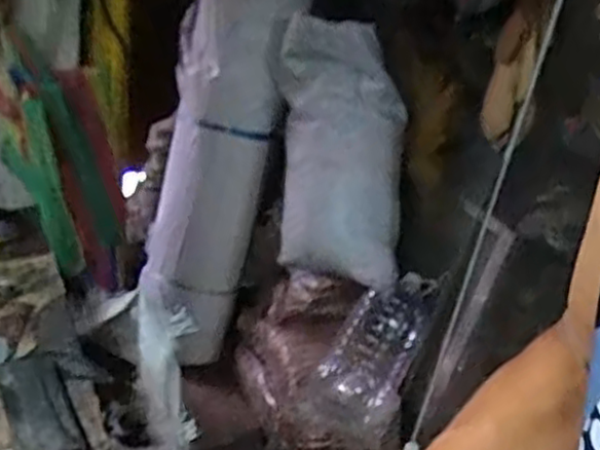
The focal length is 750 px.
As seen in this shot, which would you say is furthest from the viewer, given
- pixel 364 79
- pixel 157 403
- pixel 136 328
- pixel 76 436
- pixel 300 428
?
pixel 364 79

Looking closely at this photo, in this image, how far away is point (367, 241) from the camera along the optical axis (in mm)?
2050

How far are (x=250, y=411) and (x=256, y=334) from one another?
0.215 metres

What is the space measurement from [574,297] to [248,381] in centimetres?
177.2

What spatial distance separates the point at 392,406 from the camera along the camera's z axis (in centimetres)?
180.5

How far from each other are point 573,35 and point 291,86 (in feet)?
2.519

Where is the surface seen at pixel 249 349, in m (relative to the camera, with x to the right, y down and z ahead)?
(-0.142, 0.353, 2.132)

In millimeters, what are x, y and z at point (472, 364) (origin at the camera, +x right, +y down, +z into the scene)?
(435, 352, 1859)

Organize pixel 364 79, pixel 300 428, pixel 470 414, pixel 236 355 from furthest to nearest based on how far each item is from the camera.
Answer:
pixel 236 355 > pixel 364 79 > pixel 300 428 > pixel 470 414

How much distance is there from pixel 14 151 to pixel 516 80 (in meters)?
1.119

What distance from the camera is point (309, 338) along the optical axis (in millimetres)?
2001

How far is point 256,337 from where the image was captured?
2.115 metres

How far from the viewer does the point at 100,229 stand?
1184 mm

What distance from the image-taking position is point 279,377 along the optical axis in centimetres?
202.3

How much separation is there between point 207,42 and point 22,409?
5.192ft

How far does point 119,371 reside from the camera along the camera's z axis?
3.787 ft

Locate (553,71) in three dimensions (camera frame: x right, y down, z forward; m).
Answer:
(0.524, -0.318, 1.528)

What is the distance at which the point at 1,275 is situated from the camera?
0.962 m

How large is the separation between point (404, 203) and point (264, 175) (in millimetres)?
435

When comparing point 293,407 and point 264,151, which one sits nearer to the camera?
point 293,407

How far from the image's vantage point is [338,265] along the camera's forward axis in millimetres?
2018

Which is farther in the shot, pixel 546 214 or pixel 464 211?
pixel 464 211

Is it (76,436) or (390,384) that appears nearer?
(76,436)
